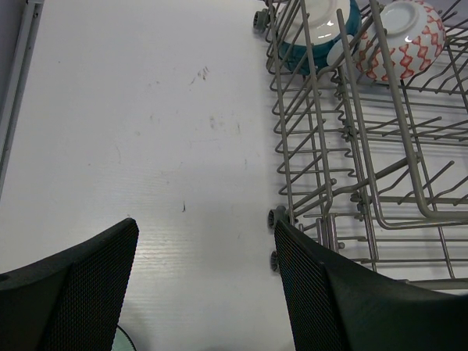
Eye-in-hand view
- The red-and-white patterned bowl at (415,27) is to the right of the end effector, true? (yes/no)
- yes
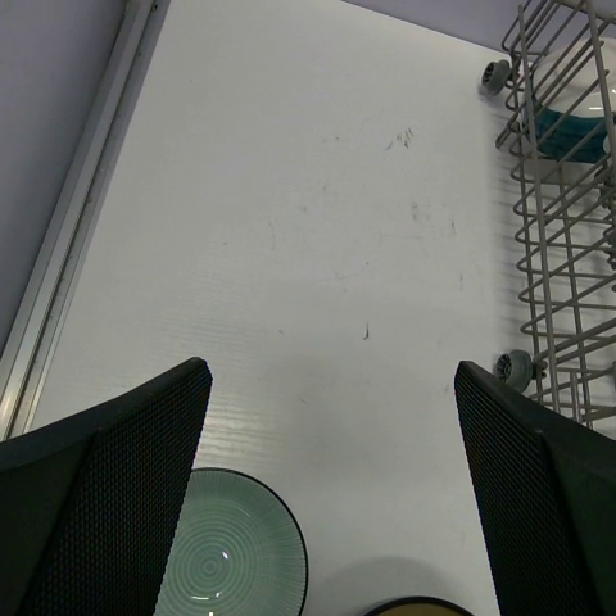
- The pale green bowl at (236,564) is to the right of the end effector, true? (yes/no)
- no
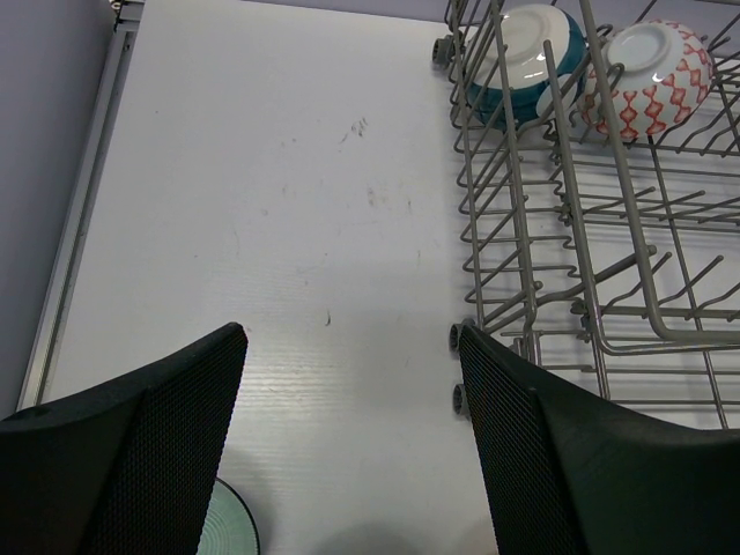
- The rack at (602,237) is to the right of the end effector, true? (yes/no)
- yes
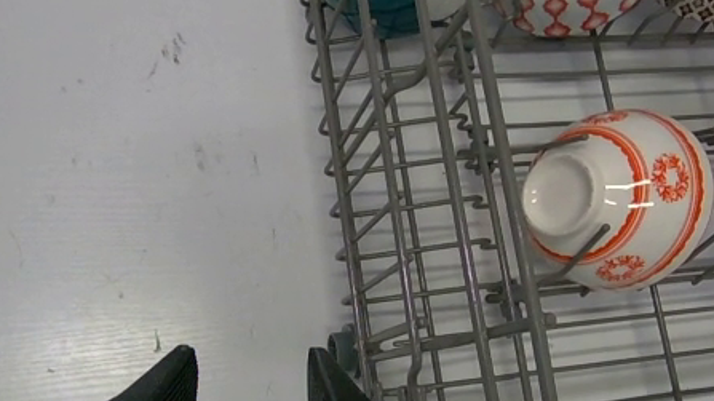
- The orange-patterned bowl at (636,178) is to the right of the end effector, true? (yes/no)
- yes
